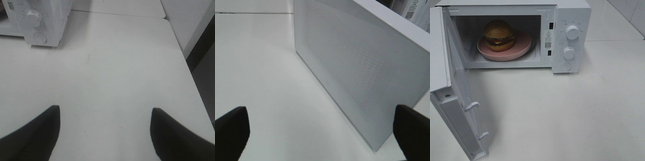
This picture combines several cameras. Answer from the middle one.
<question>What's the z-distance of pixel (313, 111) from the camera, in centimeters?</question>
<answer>31.3 cm.</answer>
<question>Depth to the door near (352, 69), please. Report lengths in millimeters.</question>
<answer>253 mm.</answer>
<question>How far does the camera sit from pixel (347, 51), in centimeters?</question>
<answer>25.1 cm.</answer>
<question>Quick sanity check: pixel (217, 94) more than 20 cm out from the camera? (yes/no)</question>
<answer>Yes.</answer>
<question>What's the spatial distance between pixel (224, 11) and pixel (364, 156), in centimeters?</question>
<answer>43.6 cm.</answer>
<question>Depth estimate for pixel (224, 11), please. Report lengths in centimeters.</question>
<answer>50.6 cm.</answer>
